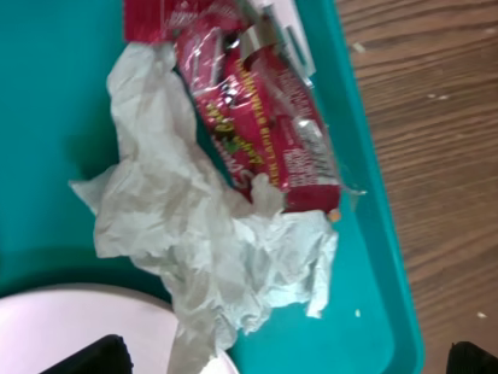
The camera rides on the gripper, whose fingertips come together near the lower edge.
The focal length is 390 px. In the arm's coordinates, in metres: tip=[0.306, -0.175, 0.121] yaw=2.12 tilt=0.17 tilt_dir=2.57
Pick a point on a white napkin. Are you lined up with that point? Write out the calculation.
White napkin: pixel (238, 257)
Going straight down, the gripper lands at: (257, 226)
Offset right in the image ≈ -0.010 m
Offset up in the image ≈ -0.018 m
Image right, in the arm's axes = (cos(yaw), sin(yaw)) = (cos(2.12), sin(2.12)) = (-0.522, 0.853)
Image up, in the arm's axes = (-sin(yaw), cos(yaw)) = (-0.853, -0.522)
Move = offset right * image right + offset up * image up = -0.010 * (-0.522, 0.853) + (-0.018) * (-0.853, -0.522) = (0.021, 0.001) m
Goal = tip + move = (0.306, -0.175) + (0.021, 0.001) = (0.327, -0.174) m
Length of the move = sqrt(0.021^2 + 0.001^2) = 0.021 m
Lined up (within 0.02 m)? 0.021 >= 0.02, so no
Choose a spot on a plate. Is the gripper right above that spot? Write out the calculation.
Plate: pixel (16, 335)
Going straight down, the gripper lands at: (257, 226)
Offset right in the image ≈ -0.134 m
Offset up in the image ≈ -0.077 m
Image right, in the arm's axes = (cos(yaw), sin(yaw)) = (cos(2.12), sin(2.12)) = (-0.522, 0.853)
Image up, in the arm's axes = (-sin(yaw), cos(yaw)) = (-0.853, -0.522)
Move = offset right * image right + offset up * image up = -0.134 * (-0.522, 0.853) + (-0.077) * (-0.853, -0.522) = (0.136, -0.074) m
Goal = tip + move = (0.306, -0.175) + (0.136, -0.074) = (0.442, -0.249) m
Length of the move = sqrt(0.136^2 + (-0.074)^2) = 0.155 m
Lined up (within 0.02 m)? 0.155 >= 0.02, so no
